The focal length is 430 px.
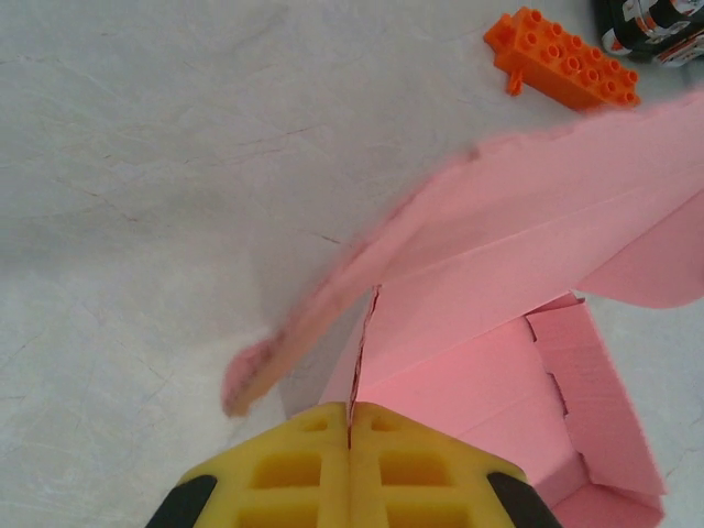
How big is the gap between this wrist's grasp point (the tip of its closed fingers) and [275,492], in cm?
3.6

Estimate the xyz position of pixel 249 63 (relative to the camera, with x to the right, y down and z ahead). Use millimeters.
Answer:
(-48, -101, 215)

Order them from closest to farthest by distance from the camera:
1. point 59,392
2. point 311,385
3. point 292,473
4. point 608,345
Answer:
point 292,473
point 59,392
point 311,385
point 608,345

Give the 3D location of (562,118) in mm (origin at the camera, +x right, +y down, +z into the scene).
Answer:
(143, -97, 283)

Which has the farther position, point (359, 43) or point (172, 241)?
point (359, 43)

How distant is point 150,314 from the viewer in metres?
0.19

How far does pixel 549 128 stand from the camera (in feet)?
0.91

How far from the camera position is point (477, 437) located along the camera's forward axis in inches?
8.90

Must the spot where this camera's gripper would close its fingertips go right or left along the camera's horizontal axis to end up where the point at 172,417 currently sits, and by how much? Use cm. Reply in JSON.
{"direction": "left", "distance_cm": 7.5}

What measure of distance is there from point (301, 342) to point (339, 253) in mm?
48

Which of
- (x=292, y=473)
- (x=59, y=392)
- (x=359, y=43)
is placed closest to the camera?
(x=292, y=473)

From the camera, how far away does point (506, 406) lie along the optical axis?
9.28 inches

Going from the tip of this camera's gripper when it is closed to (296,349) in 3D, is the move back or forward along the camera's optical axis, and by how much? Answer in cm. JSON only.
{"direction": "forward", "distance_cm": 11.2}

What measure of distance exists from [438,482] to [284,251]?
152 millimetres

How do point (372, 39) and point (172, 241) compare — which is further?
point (372, 39)

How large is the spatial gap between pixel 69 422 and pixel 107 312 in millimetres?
45

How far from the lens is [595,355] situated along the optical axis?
22.3 centimetres

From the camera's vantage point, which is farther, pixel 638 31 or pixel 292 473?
pixel 638 31

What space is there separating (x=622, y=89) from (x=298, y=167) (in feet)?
0.73

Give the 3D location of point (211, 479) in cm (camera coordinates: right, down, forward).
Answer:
(-1.9, 3.1, 6.2)

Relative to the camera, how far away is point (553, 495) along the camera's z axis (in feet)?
0.77

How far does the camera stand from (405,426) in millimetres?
79

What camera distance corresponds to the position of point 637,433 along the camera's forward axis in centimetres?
21.5

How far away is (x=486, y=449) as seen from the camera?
8.93 inches

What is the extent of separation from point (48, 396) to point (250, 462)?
147mm

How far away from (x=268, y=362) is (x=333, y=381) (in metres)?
0.03

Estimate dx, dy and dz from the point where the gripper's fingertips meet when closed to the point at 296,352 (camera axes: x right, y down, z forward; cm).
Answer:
(-2.4, 0.6, 11.2)
